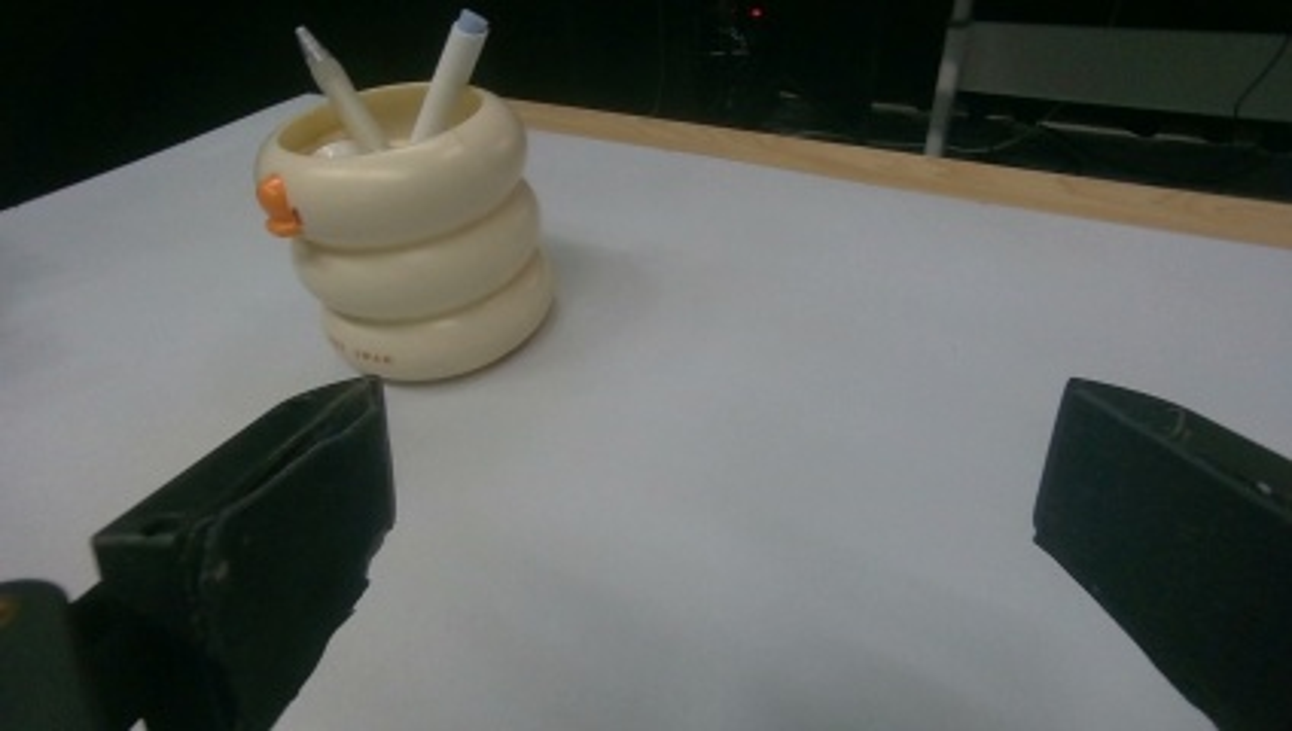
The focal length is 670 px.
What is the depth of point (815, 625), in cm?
18.7
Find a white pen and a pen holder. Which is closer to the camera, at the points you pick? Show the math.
White pen: at (464, 44), depth ≈ 25.8 cm
Pen holder: at (406, 220), depth ≈ 23.1 cm
Compare the depths: 23.1 < 25.8
Closer to the camera: pen holder
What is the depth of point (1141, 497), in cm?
7.2
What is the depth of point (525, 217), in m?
0.269
